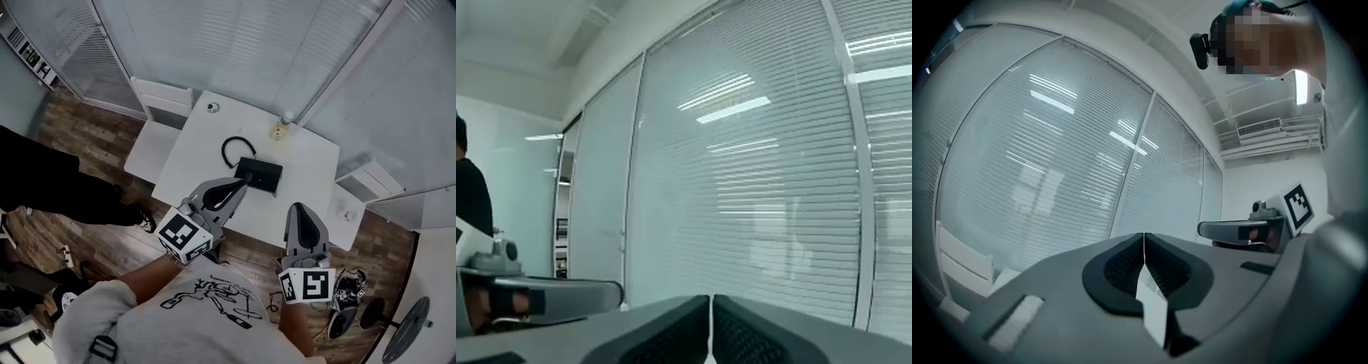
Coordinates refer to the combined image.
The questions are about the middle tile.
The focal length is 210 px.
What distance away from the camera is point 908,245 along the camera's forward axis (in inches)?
12.17

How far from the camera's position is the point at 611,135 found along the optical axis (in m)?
1.451

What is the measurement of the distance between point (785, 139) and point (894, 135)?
0.311m

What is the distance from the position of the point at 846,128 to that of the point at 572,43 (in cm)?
343.7

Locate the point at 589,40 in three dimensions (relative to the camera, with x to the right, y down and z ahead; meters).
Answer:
(-1.343, -1.938, 2.566)

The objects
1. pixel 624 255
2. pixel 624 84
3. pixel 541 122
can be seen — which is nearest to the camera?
pixel 624 255

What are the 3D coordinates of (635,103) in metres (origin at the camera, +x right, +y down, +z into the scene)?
(-0.303, -0.482, 1.260)

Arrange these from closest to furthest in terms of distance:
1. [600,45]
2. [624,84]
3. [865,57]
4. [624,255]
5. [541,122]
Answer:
[865,57]
[624,255]
[624,84]
[600,45]
[541,122]

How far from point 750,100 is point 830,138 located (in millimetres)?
316

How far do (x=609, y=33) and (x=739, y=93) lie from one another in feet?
7.278

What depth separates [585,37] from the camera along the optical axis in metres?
2.513

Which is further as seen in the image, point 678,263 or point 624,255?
point 624,255

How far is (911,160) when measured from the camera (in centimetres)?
33.3

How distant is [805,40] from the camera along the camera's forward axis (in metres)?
0.575

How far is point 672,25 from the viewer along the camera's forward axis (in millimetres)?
1139

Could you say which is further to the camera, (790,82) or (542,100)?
(542,100)

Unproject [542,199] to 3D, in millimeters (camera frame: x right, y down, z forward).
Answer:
(-1870, 209, 2568)

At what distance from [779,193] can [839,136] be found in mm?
238

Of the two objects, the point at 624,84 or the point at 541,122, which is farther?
the point at 541,122

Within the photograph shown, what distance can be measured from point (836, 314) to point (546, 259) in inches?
122.48

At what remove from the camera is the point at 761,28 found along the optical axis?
2.339ft

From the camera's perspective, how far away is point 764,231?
1.950ft

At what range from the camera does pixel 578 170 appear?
1.871m
